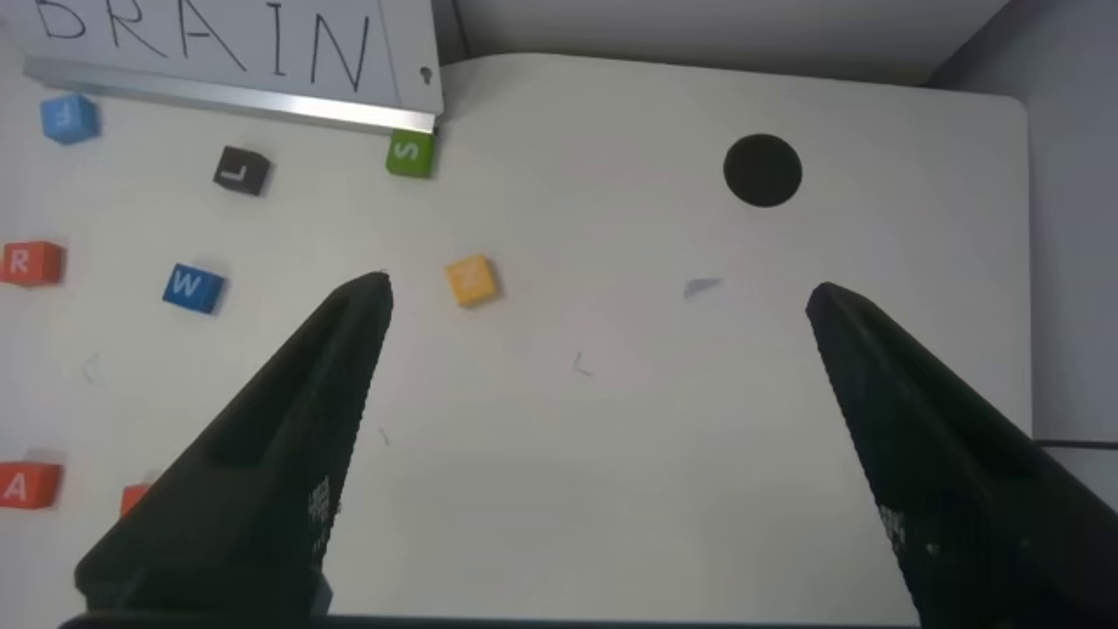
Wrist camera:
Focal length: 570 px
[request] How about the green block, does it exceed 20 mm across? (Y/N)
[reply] Y.
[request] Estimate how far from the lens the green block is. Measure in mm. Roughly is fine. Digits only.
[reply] 421
